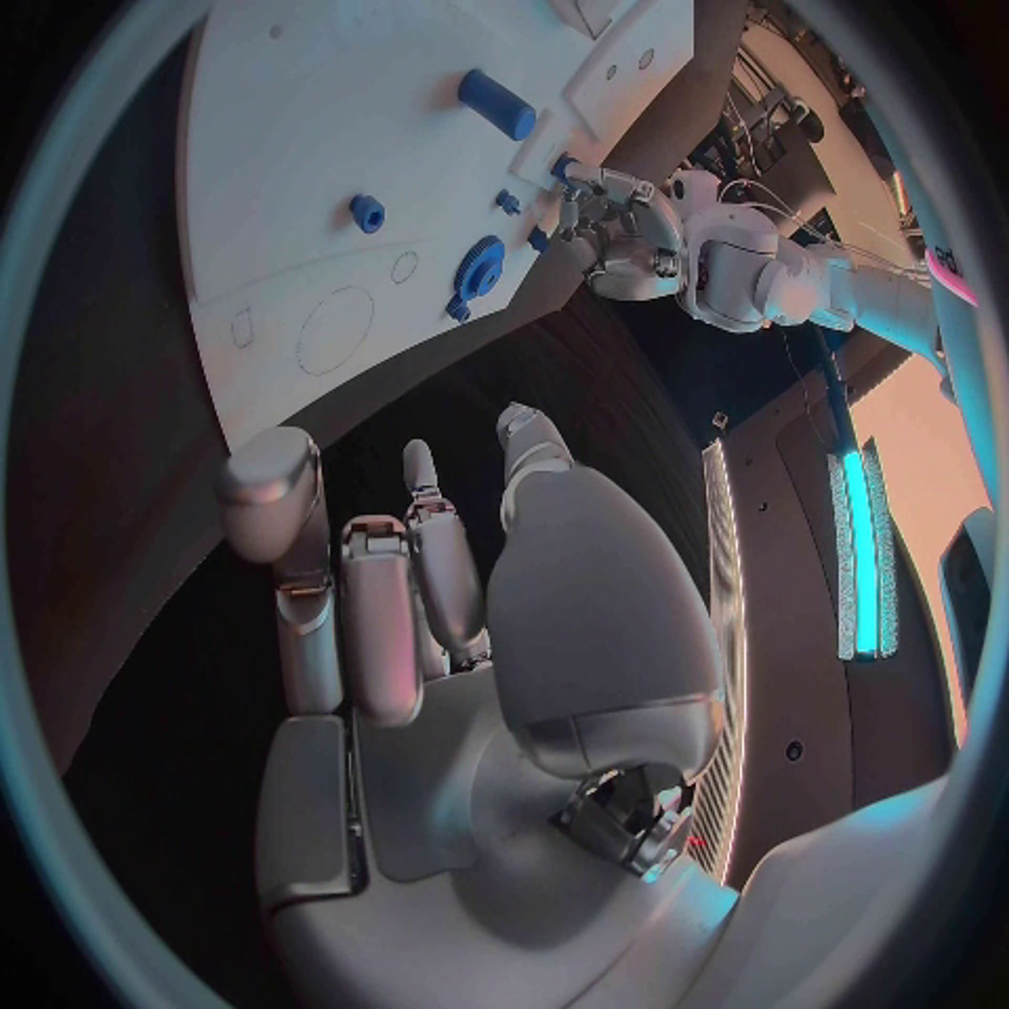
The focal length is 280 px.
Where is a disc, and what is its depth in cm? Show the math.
Location: (478, 272)
Edge pixels: (465, 302), (497, 238)
Size in pixels = √((497 - 465)² + (302 - 238)²) = 72 px
Physical size ≈ 6.0 cm
Depth = focal length · physical size / size in pixels = 280 · 6.0 / 72 = 23.3 cm
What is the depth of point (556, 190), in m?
0.223
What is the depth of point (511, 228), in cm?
23.4
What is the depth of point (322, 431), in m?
0.249
